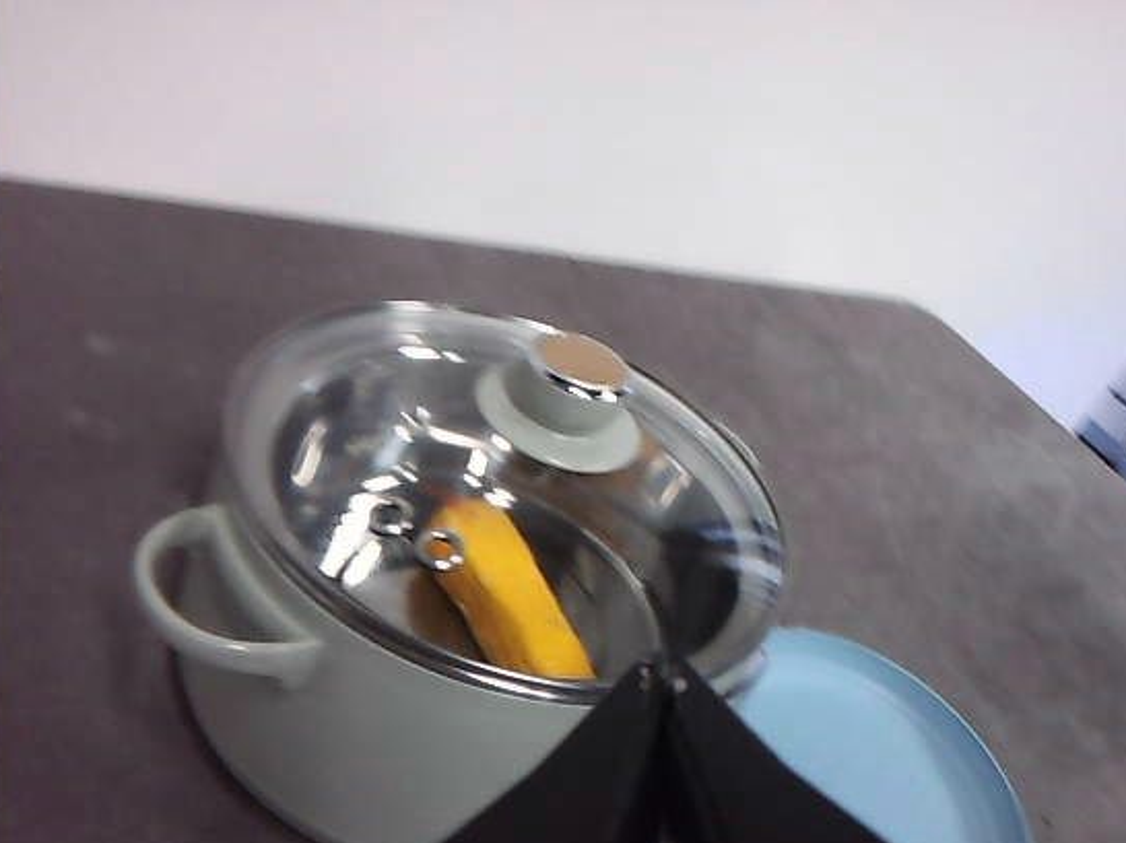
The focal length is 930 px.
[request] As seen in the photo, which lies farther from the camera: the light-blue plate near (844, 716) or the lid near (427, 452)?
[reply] The light-blue plate.
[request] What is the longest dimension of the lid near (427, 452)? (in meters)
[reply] Approx. 0.229 meters.
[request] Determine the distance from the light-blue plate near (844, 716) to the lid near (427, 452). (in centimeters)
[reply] Approx. 28.2 centimeters.
